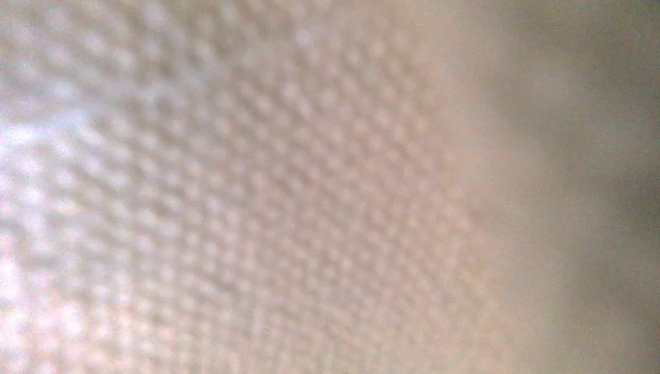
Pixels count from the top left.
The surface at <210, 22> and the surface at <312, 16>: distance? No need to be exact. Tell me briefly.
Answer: About 4 millimeters, straight-line.
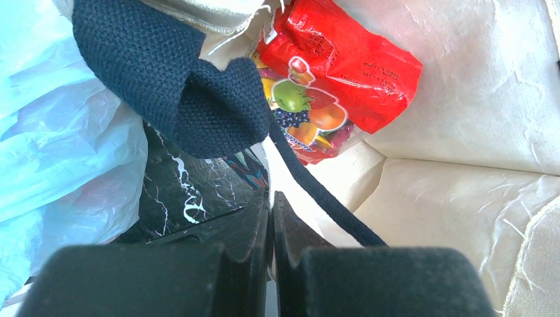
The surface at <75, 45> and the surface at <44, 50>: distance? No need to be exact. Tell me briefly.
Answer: About 17 millimeters, straight-line.
